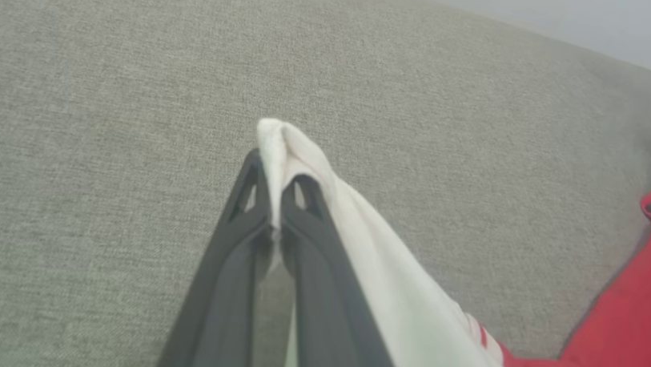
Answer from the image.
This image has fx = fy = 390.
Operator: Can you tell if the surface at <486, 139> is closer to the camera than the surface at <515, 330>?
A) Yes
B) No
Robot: B
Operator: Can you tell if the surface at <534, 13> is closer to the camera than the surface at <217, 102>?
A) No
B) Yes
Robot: A
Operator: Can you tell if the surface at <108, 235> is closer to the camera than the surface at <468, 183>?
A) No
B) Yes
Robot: B
